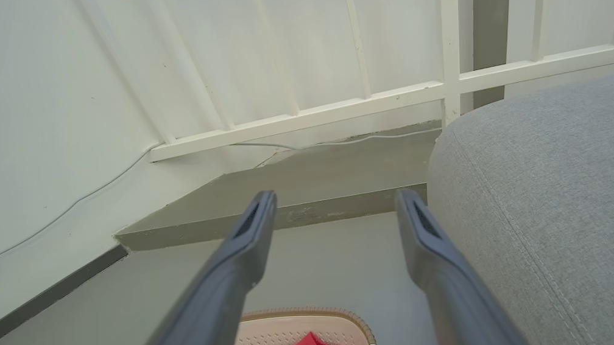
Query: How far off is the point at (134, 233) from whoever took this picture?
A. 6818mm
B. 895mm
C. 1761mm
D. 3465mm
Result: B. 895mm
Query: how far apart the point at (299, 269) and the point at (239, 258)
A. 328mm
B. 174mm
C. 619mm
Result: C. 619mm
Query: Distance of the point at (191, 68) from the lens?
A. 1747mm
B. 891mm
C. 3424mm
Result: B. 891mm
Query: Depth of the point at (41, 191) from the viewer?
A. 770mm
B. 209mm
C. 1478mm
D. 401mm
Result: A. 770mm
Query: Which is nearer to the camera, would you say: the point at (299, 269) or the point at (103, 210)?
A. the point at (103, 210)
B. the point at (299, 269)
Result: B. the point at (299, 269)
Query: Say which is nearer to the lens: the point at (348, 103) or the point at (239, 258).
A. the point at (239, 258)
B. the point at (348, 103)
Result: A. the point at (239, 258)
